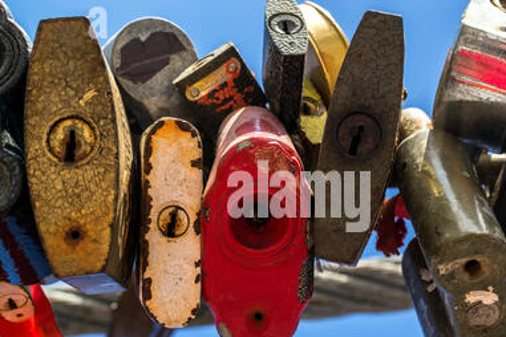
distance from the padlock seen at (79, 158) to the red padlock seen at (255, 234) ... 4 centimetres.
